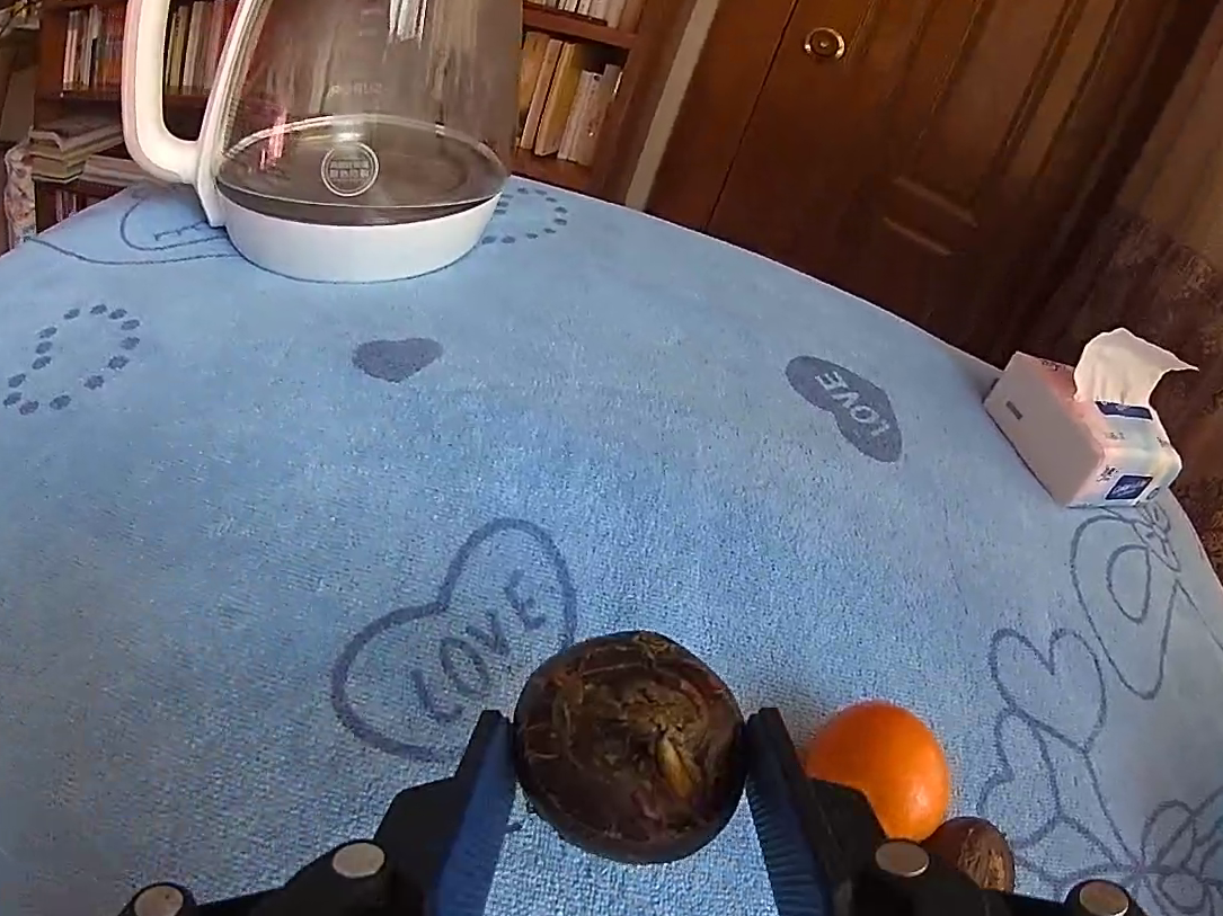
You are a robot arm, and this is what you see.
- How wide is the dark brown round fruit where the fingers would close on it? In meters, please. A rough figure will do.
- Around 0.04 meters
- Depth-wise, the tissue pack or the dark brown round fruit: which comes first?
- The dark brown round fruit
